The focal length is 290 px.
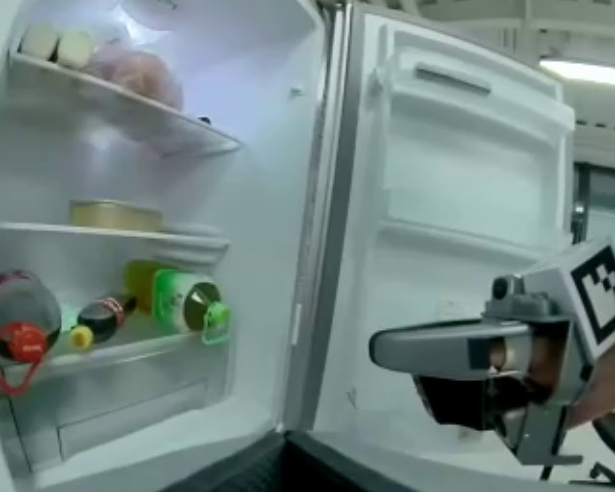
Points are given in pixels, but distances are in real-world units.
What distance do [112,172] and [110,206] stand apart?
0.879ft

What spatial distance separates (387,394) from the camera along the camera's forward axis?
1.464 feet

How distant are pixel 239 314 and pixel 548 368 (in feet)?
1.593

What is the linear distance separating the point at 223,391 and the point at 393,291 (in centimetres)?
38.0

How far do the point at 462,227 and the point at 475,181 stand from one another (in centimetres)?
8.7

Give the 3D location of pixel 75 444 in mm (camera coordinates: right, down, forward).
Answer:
(-322, 266, 270)

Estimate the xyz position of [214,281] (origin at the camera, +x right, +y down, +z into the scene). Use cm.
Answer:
(-19.1, 7.0, 57.1)

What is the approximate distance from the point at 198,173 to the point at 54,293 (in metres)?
0.401

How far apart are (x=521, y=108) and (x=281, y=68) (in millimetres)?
426

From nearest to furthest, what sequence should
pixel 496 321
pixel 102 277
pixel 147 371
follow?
1. pixel 496 321
2. pixel 147 371
3. pixel 102 277

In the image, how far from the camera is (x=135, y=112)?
0.418 m

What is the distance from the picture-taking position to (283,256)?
19.59 inches

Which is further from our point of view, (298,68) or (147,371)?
(298,68)

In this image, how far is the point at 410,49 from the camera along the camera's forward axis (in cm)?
39.4

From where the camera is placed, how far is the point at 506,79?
1.305ft

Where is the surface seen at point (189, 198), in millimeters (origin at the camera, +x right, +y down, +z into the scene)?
(-263, -111, 622)

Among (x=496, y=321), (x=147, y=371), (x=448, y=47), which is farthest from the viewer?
(x=448, y=47)

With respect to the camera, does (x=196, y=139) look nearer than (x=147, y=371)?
No

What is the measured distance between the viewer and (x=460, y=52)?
1.497 feet

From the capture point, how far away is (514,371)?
16.4 cm

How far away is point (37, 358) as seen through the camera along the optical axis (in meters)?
0.214

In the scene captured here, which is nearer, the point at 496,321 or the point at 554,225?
the point at 496,321

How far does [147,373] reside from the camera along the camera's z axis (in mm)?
382
